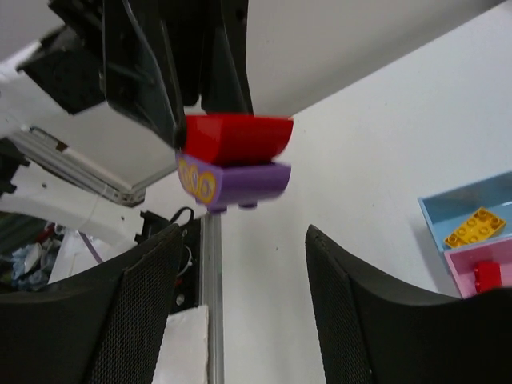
Q: Which would a vertical shutter slit moving right-to-left across the frame expose first, the red lego at (488, 272) or the purple lego at (216, 187)?
A: the red lego
Q: Which side of the red lego at (488, 272), left or right from the camera's view, can a gripper come in from sideways with no risk of bumping the purple lego at (216, 187)?
A: right
Q: Moving sideways, through which edge could the pink container at (497, 251) leave the frame only after the longer trip: left or right?
A: left
